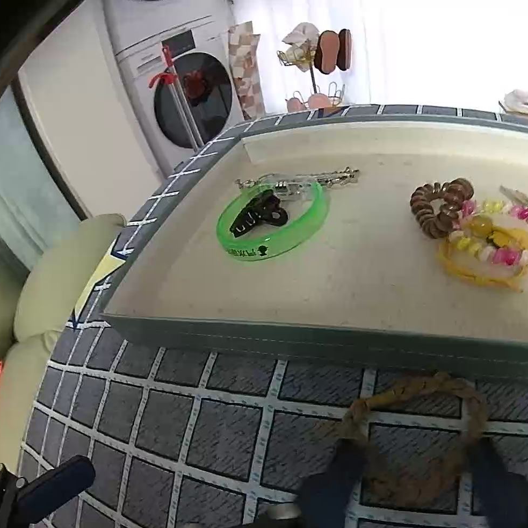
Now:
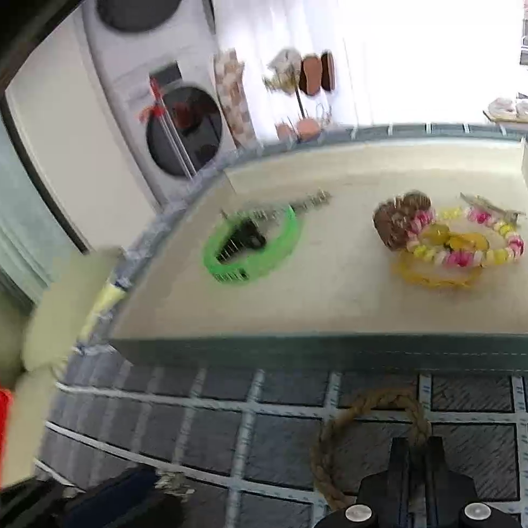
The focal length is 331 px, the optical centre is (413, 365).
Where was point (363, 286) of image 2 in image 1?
[400, 275]
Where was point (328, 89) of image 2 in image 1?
[344, 67]
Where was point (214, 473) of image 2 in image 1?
[227, 476]
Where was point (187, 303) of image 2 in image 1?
[196, 279]
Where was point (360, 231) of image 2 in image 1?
[395, 215]
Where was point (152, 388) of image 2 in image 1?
[154, 373]
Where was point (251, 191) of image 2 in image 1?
[270, 161]
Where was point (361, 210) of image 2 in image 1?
[394, 191]
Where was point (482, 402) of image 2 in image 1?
[527, 412]
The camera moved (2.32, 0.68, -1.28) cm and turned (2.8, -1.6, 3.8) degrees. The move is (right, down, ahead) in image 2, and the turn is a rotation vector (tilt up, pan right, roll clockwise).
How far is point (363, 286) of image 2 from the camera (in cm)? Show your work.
Match in image 1: (400, 275)
Lens distortion: small
Corrected for the turn = (400, 275) rotated by (-2.8, 1.6, -3.8) degrees = (404, 293)
Shift in x = 404 - 363 = 41 px
Pixels from centre = 404 - 413 = -9 px
Depth = (focal length * move right - pixels from centre * move ahead) / shift = (331 * 2.32 - (-9) * (-1.28)) / 41 = (767.92 - 11.52) / 41 = 756.4 / 41 = 18.4 cm
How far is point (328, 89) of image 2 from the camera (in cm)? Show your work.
Match in image 1: (344, 67)
Lens distortion: too large to triangulate
Depth ≈ 118.4 cm
